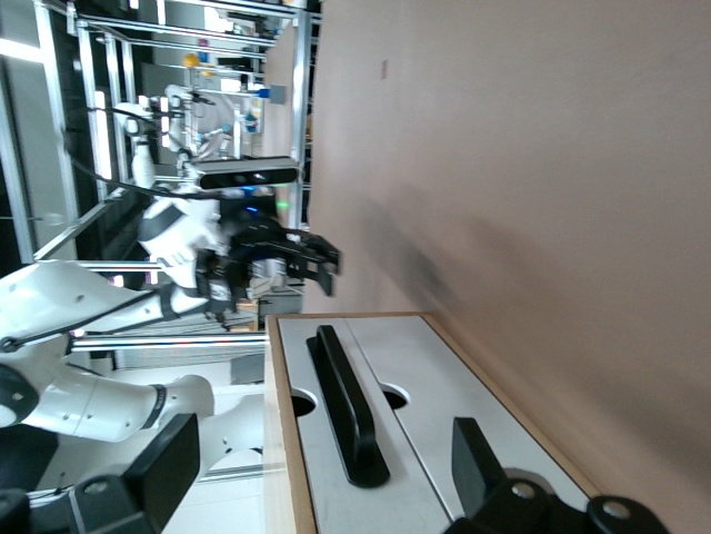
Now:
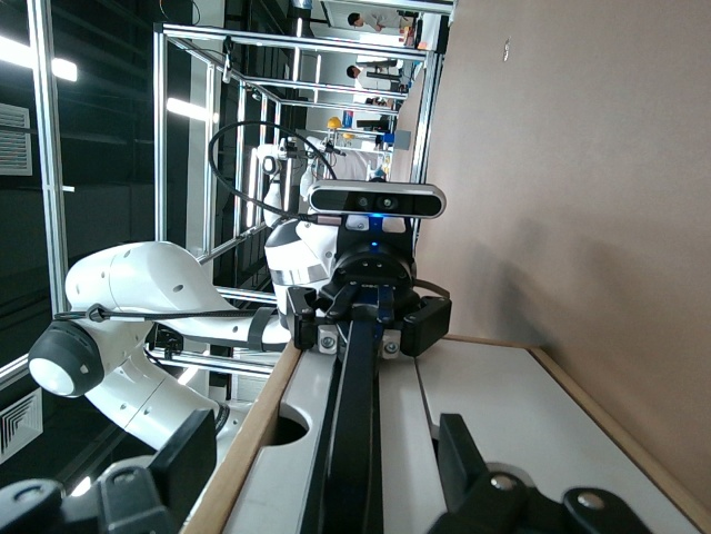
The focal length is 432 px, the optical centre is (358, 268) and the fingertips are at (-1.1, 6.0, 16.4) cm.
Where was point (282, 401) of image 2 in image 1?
[290, 386]
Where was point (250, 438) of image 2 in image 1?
[289, 414]
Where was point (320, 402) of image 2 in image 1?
[313, 383]
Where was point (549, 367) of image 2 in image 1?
[438, 331]
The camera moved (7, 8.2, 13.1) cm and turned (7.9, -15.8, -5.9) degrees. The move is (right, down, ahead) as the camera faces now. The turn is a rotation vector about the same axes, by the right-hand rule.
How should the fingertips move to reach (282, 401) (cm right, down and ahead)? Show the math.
In image 1: (290, 386)
Lens distortion: small
Corrected for the turn = (290, 386) rotated by (-7.9, 15.8, 5.9) degrees = (394, 450)
Disparity in x = 394 − 282 = 112 px
Pixels from centre = 394 − 358 = 36 px
Depth = (focal length × move right − pixels from centre × move ahead) / disparity = (432 × 7 − 36 × 13.1) / 112 = (3024 − 471.6) / 112 = 2552.4 / 112 = 22.8 cm
Right of the camera = (x − centre x) × depth / focal length = (282 − 358) × 22.8 / 432 = -4.0 cm
Down from the camera = (y − centre y) × depth / focal length = (401 − 268) × 22.8 / 432 = 7.0 cm
From the fingertips = (right, down, depth) − fingertips = (-4.0, 7.0, 22.8) − (-1.1, 6.0, 16.4) = (-2.9, 1.0, 6.4) cm
Between the fingers? no
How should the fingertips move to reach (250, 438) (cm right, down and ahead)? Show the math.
In image 1: (289, 414)
Lens distortion: small
Corrected for the turn = (289, 414) rotated by (-7.9, 15.8, 5.9) degrees = (390, 480)
Disparity in x = 390 − 250 = 140 px
Pixels from centre = 390 − 358 = 32 px
Depth = (focal length × move right − pixels from centre × move ahead) / disparity = (432 × 7 − 32 × 13.1) / 140 = (3024 − 419.2) / 140 = 2604.8 / 140 = 18.6 cm
Right of the camera = (x − centre x) × depth / focal length = (250 − 358) × 18.6 / 432 = -4.7 cm
Down from the camera = (y − centre y) × depth / focal length = (438 − 268) × 18.6 / 432 = 7.3 cm
From the fingertips = (right, down, depth) − fingertips = (-4.7, 7.3, 18.6) − (-1.1, 6.0, 16.4) = (-3.6, 1.3, 2.2) cm
Between the fingers? no
